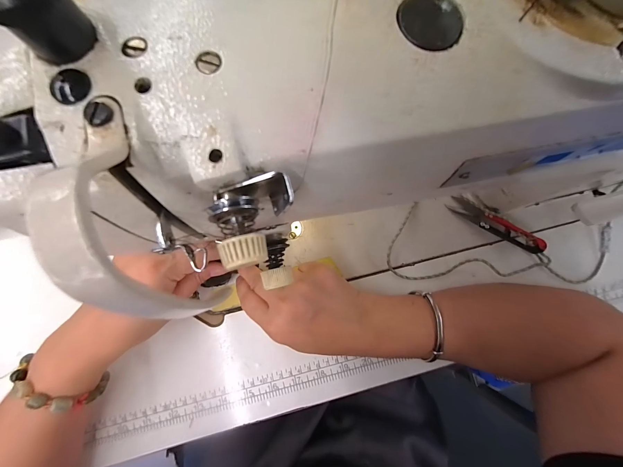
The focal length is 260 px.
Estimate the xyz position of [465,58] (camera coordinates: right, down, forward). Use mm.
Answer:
(49, -56, 84)

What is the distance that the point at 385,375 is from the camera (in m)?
0.281

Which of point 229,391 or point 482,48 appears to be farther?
point 229,391

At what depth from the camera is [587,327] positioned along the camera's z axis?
220 millimetres

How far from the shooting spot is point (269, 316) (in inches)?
8.72

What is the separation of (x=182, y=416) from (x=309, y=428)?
17.7 cm

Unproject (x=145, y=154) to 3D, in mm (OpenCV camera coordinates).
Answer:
(-48, -23, 76)

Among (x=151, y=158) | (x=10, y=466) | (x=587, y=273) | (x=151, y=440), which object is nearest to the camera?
(x=151, y=158)

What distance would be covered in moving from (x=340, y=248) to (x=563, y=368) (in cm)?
21.0

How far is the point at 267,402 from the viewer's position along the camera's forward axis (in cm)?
26.9

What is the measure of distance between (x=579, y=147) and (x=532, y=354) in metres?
0.190

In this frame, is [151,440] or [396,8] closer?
[396,8]

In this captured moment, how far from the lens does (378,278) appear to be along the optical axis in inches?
11.46

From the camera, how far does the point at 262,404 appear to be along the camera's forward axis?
0.882ft

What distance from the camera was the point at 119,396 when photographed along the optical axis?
0.870 ft

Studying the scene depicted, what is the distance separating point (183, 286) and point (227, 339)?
0.266 ft

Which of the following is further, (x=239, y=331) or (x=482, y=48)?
(x=239, y=331)

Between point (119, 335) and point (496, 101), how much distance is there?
273mm

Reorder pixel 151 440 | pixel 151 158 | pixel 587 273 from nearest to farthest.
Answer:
1. pixel 151 158
2. pixel 151 440
3. pixel 587 273

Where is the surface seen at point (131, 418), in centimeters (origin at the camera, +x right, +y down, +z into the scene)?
(-18.0, 18.5, 26.3)

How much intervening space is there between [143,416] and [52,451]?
6.6 centimetres

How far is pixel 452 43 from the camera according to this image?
8.4 centimetres

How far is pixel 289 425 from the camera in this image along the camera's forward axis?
14.01 inches
